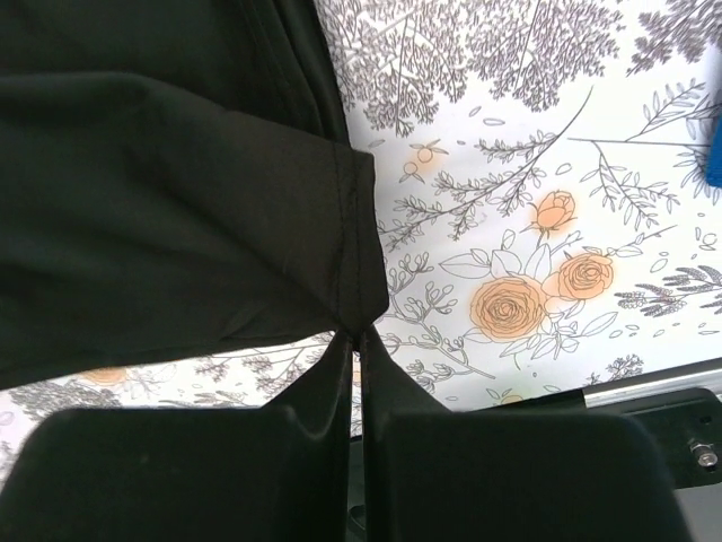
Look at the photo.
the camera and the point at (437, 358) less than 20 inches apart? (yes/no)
Yes.

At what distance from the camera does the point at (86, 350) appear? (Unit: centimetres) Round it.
About 27 centimetres.

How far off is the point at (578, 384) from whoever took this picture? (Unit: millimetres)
253 millimetres, roughly.

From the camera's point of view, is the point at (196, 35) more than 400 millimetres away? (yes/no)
No.

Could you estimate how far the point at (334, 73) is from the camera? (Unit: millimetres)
Its depth is about 194 millimetres.

